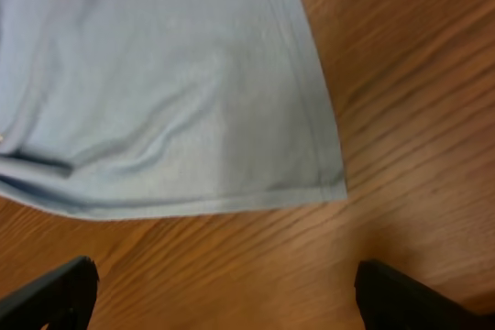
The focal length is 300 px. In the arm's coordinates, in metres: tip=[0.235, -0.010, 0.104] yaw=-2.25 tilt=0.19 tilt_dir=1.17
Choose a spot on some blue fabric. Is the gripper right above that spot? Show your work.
Blue fabric: at (129, 109)
Spot straight below the gripper: (258, 138)
Offset right in the picture ≈ -0.089 m
Offset up in the picture ≈ 0.013 m
Picture right, in the arm's axes = (cos(yaw), sin(yaw)) = (cos(-2.25), sin(-2.25)) = (-0.628, -0.778)
Picture up, in the arm's axes = (-sin(yaw), cos(yaw)) = (0.778, -0.628)
Move = offset right × picture right + offset up × picture up = -0.089 × (-0.628, -0.778) + 0.013 × (0.778, -0.628) = (0.066, 0.061) m
New position = tip + move = (0.235, -0.010) + (0.066, 0.061) = (0.301, 0.051) m
Length of the move = √(0.066² + 0.061²) = 0.090 m
Lined up (within 0.02 m)? 0.090 ≥ 0.02, so no
